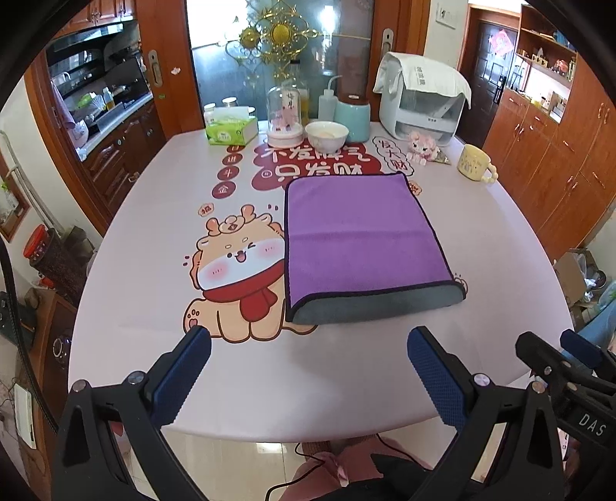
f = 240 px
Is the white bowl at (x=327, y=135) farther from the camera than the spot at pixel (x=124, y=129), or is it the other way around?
The spot at pixel (x=124, y=129)
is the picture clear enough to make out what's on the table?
yes, it's bright and fairly sharp, though the wide lens bends the edges.
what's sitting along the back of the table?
tissues, a glass dome, a bowl, a teal container, a pump bottle, a cloth-covered white appliance, a pink plush and a yellow mug
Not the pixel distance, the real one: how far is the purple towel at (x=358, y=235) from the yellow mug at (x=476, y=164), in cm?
47.1 cm
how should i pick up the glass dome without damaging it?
grip it gently and keep it upright, since it looks breakable.
